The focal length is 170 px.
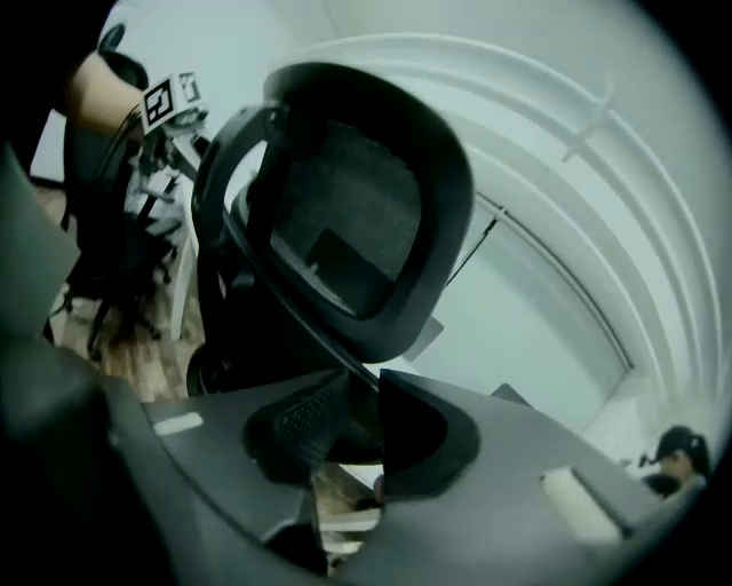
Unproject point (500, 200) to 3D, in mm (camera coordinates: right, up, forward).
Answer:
(791, 513, 812)

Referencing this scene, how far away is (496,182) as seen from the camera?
2.430 ft

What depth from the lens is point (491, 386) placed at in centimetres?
85.8

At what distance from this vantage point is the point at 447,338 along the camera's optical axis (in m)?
0.98

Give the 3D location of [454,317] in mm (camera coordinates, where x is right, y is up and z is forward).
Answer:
(528, -181, 967)

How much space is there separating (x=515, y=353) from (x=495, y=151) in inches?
46.22

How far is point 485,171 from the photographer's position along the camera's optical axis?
74.7 centimetres

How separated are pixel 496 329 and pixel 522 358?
0.27 m

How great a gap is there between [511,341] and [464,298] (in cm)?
40.5

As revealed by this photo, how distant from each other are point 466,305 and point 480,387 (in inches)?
21.28

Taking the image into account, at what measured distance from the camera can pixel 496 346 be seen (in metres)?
0.87

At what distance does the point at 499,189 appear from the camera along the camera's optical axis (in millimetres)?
761

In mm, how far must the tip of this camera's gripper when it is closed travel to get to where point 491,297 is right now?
1080

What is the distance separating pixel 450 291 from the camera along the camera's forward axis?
3.212 feet

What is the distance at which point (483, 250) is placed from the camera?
90.9 cm

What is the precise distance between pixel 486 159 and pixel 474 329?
984 millimetres

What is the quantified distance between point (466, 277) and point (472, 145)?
2.604 feet

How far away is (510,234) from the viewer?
844mm

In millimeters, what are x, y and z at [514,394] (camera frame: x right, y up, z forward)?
(708, -514, 602)
